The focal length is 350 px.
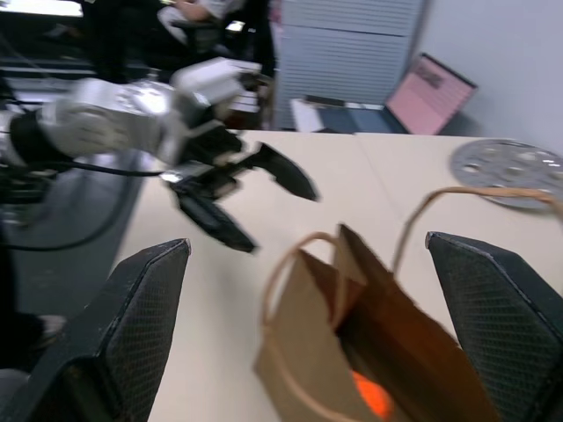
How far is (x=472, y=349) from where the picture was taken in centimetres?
8.2

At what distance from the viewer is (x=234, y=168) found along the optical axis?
1.005ft

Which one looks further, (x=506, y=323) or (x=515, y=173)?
(x=515, y=173)

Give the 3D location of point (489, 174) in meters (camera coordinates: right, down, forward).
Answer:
(0.407, -0.068, 0.659)

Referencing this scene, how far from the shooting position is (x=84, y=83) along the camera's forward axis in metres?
0.314

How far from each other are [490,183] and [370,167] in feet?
0.727

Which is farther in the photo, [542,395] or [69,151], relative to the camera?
[69,151]

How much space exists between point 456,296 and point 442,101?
3.345ft

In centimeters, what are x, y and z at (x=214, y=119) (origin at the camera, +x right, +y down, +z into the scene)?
(-5.0, -7.2, 27.6)

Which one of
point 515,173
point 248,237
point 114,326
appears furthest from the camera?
point 515,173

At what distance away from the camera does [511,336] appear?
0.067 meters

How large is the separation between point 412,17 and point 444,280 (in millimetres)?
1284

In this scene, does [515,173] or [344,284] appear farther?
[515,173]

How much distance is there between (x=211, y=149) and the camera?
28.4cm

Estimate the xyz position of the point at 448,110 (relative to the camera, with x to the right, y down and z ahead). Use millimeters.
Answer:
(466, -272, 938)

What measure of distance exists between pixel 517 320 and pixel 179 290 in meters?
0.079

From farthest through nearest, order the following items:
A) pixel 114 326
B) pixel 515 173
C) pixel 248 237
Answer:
1. pixel 515 173
2. pixel 248 237
3. pixel 114 326

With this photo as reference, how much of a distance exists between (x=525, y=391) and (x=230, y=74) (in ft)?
0.847

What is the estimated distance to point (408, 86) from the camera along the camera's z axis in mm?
1134

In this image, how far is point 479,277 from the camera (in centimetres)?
7.8

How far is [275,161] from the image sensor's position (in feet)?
1.016

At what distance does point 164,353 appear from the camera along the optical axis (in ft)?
0.268
